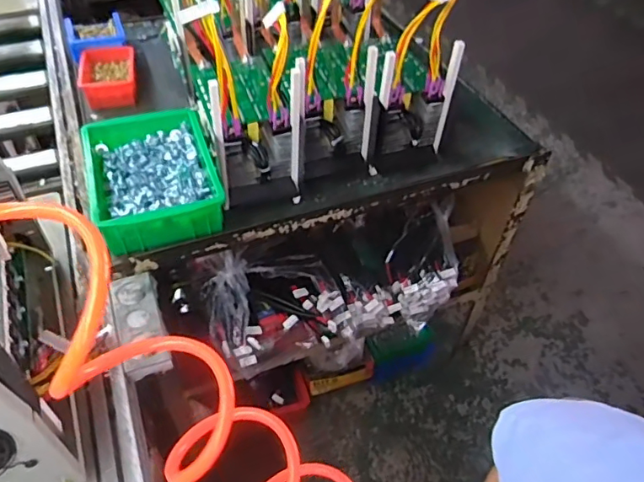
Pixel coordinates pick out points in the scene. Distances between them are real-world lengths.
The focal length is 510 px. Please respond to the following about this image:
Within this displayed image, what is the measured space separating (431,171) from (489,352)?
87.4 cm

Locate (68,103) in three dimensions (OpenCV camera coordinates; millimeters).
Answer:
(-510, -277, 1018)

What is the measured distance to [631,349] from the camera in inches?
64.46

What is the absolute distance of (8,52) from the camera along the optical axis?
1.180m

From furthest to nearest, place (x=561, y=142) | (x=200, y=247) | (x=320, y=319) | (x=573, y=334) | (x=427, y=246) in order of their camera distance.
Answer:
(x=561, y=142), (x=573, y=334), (x=427, y=246), (x=320, y=319), (x=200, y=247)

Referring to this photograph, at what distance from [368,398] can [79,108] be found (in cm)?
102.0

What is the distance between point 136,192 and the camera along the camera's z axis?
77.5 cm

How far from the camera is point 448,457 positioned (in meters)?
1.299

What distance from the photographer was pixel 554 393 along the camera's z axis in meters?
1.504

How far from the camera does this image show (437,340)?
1.506 metres

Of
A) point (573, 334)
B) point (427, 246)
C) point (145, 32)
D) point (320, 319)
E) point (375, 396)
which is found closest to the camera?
point (320, 319)

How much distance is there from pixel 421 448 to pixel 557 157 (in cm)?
161.1

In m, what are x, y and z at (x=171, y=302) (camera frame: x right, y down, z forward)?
(-0.313, 0.127, 1.053)

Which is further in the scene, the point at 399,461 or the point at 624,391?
the point at 624,391

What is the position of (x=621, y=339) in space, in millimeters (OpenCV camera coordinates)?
(986, 323, 1664)

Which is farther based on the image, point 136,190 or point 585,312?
point 585,312

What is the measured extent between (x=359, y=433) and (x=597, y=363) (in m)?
0.805

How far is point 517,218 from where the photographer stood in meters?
1.050

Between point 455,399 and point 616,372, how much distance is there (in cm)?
54.7

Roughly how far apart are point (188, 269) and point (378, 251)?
0.405m

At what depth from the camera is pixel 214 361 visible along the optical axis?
0.297m

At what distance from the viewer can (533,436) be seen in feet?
1.179

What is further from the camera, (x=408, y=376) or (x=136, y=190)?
(x=408, y=376)
